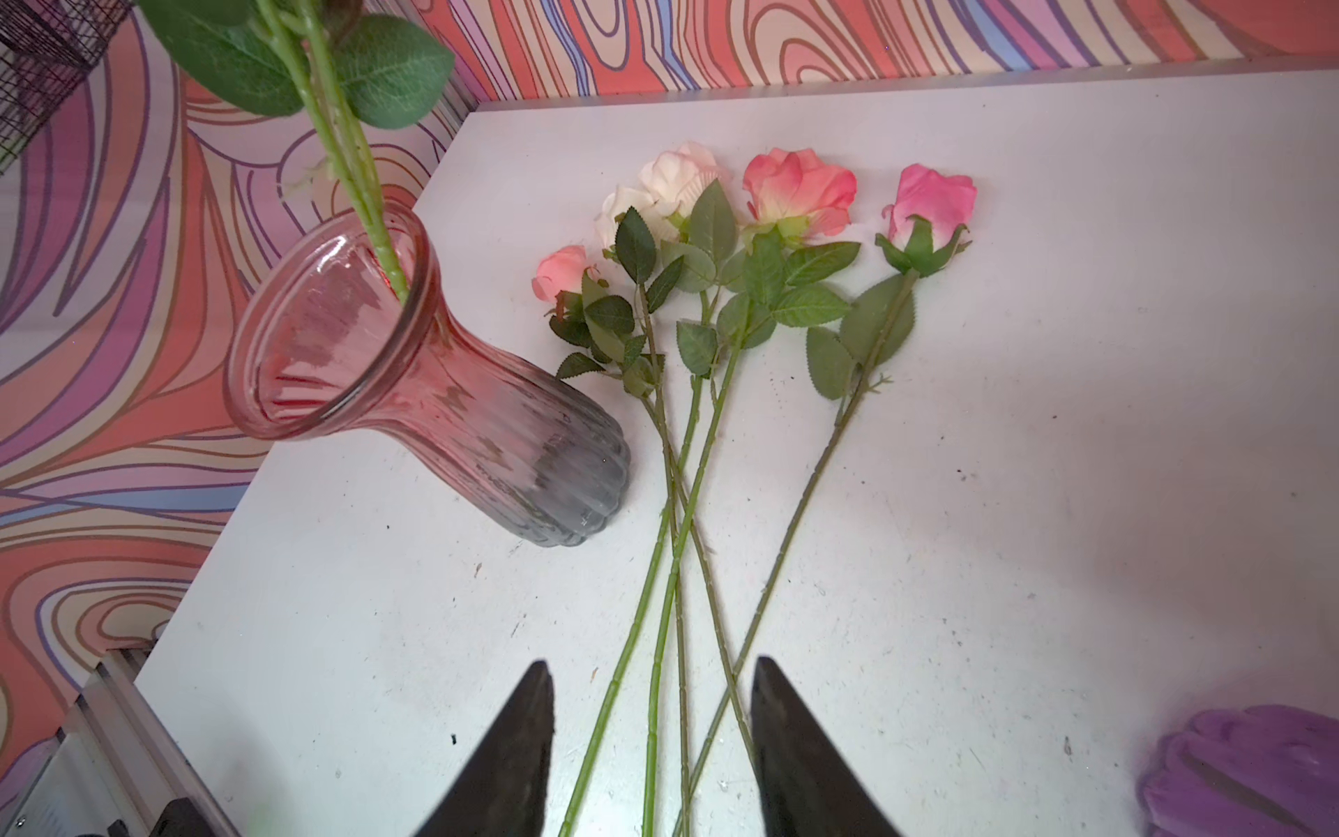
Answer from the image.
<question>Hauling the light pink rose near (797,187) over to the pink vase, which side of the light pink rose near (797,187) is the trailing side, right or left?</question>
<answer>right</answer>
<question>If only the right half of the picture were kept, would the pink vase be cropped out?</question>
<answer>yes</answer>
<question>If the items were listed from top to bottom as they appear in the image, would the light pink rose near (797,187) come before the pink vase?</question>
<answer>yes</answer>
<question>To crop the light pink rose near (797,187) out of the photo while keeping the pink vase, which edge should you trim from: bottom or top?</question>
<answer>top</answer>
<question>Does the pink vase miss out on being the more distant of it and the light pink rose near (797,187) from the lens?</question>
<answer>yes</answer>
